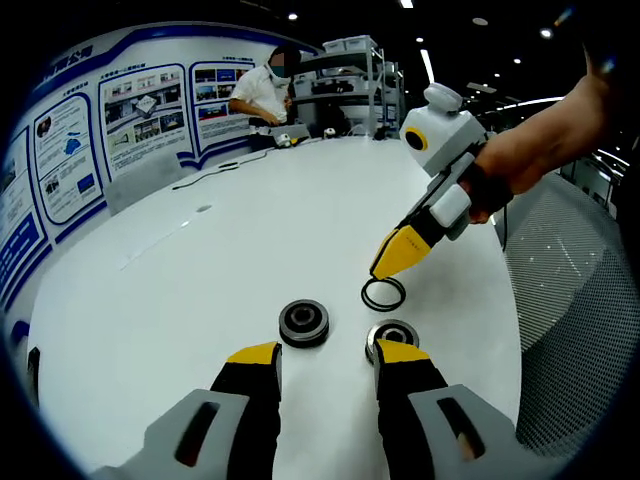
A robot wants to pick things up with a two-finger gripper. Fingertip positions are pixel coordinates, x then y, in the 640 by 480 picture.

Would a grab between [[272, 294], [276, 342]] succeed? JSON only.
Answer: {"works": false, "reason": "slips"}

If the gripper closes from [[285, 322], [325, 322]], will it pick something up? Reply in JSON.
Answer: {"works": false, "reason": "too_narrow"}

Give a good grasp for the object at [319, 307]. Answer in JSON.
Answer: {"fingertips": [[267, 333], [340, 319]]}

